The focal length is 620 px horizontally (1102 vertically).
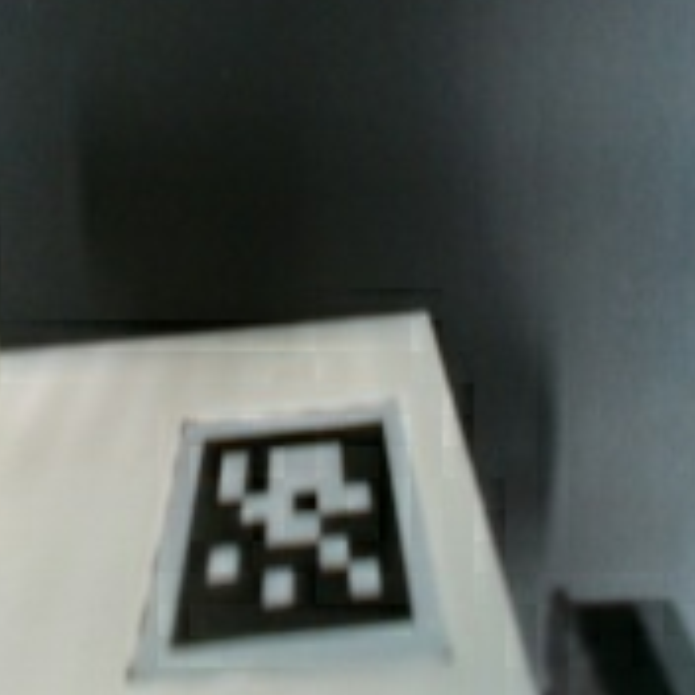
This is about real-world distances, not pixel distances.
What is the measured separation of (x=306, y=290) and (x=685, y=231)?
5.1cm

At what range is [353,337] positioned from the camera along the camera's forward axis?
0.08 m

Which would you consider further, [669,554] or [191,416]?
[669,554]

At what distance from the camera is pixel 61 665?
4.9cm

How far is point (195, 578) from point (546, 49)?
5.5 cm

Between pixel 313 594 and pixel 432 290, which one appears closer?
pixel 313 594

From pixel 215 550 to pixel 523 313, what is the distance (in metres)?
0.05

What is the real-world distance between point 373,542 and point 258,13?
0.129 feet

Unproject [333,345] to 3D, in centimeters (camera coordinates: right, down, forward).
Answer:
(-0.2, 0.0, 7.9)

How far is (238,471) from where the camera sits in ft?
0.21

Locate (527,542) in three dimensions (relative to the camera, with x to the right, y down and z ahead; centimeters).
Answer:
(2.6, 1.6, 9.4)

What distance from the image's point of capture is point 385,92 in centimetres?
7.8

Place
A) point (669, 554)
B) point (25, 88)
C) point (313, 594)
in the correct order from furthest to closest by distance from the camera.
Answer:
point (669, 554), point (25, 88), point (313, 594)

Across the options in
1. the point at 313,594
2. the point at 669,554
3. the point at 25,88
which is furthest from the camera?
the point at 669,554

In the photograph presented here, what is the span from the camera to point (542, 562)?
9.5cm

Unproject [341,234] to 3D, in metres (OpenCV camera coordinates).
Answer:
(-0.001, -0.008, 0.082)

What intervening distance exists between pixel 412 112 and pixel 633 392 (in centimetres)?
3.9

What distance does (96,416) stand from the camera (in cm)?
7.0

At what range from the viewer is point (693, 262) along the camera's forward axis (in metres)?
0.09

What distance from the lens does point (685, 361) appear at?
8.9 centimetres

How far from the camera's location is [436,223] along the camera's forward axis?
0.08 m
